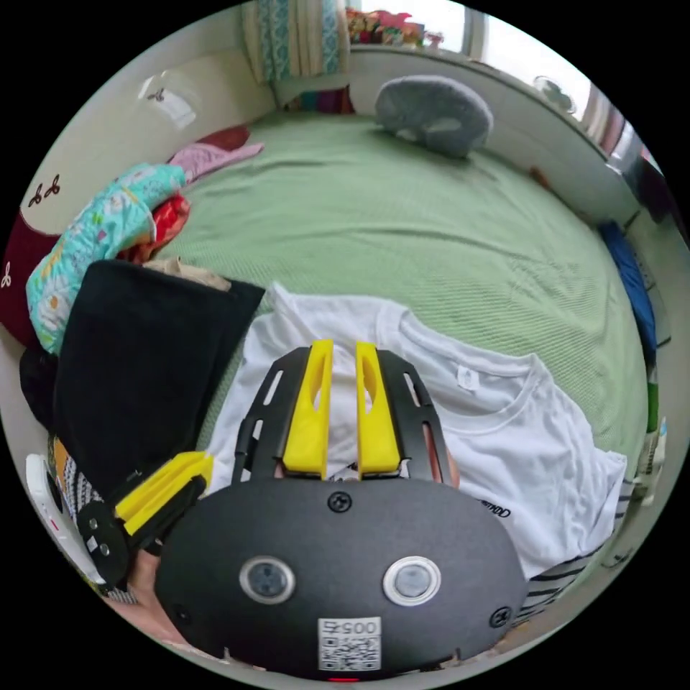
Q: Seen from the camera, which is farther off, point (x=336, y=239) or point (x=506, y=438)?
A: Point (x=336, y=239).
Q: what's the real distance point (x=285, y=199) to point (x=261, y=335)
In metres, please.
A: 0.32 meters.
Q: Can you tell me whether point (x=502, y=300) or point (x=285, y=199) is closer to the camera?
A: Point (x=502, y=300).
